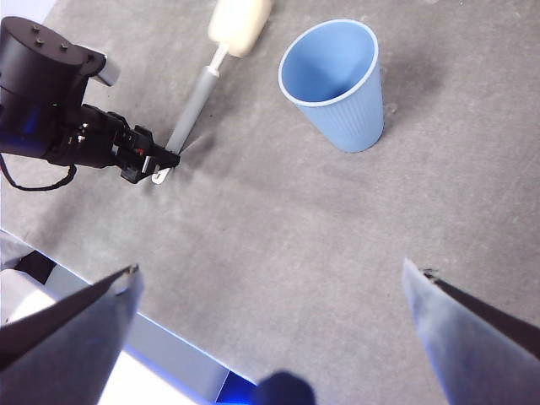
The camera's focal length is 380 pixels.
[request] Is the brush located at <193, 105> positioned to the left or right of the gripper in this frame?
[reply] left
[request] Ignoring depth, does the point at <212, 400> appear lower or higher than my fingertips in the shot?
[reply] lower
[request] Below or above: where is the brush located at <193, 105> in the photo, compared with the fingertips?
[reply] above
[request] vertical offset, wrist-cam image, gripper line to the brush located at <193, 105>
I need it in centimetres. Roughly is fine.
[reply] up 1
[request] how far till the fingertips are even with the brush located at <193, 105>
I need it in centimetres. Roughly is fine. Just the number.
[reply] 38
